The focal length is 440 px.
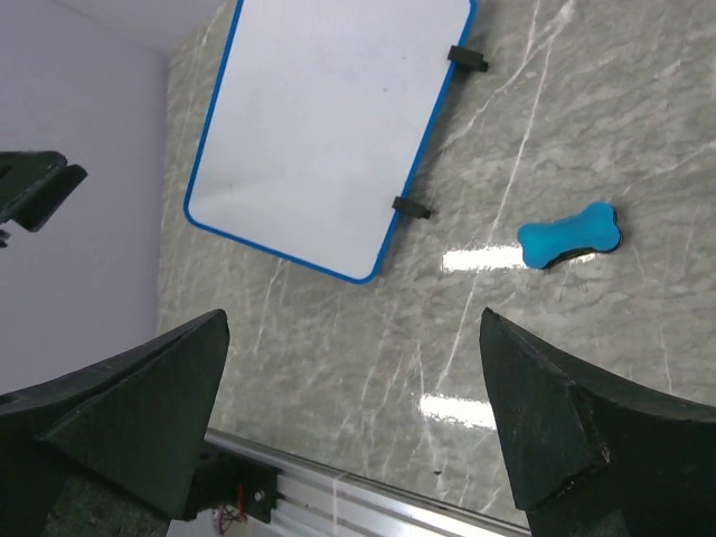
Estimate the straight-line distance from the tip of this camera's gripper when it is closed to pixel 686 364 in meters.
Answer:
0.276

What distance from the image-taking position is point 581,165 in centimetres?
35.5

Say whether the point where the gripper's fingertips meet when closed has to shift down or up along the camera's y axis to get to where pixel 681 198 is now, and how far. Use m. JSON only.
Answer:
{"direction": "up", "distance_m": 0.067}

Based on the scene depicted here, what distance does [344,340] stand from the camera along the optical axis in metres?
0.508

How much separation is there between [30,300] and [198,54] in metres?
0.506

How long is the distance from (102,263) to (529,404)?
2.782 ft

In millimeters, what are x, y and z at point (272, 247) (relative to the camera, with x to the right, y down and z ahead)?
(-101, -20, 468)

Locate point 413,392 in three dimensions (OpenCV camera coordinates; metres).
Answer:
(0.046, 0.127, 0.442)

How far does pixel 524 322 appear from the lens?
37.6 centimetres

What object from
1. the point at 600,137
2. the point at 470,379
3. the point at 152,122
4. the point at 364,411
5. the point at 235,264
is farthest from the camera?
the point at 152,122

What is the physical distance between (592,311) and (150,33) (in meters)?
0.906

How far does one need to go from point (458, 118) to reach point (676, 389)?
294mm

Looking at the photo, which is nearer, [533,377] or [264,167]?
[533,377]

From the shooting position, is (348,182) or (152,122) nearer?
(348,182)

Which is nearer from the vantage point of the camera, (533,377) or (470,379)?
(533,377)

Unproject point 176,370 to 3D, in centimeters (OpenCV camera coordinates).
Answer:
(-4.8, 2.7, 11.1)

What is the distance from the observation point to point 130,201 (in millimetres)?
820

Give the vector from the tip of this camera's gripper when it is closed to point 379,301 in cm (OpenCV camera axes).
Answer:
(1.9, 2.0, 32.9)

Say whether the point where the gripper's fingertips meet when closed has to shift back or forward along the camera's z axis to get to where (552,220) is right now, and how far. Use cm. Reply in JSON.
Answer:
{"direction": "forward", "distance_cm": 21.7}

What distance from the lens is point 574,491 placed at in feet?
0.262

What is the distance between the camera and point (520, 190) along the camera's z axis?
15.20 inches

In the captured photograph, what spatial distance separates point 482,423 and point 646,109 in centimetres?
28.8

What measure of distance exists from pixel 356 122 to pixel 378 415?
0.303 meters

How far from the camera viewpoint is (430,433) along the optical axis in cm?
42.6

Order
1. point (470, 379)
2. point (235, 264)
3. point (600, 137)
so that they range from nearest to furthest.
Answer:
point (600, 137) < point (470, 379) < point (235, 264)

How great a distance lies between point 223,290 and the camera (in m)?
0.678

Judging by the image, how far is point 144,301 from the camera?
0.829 metres
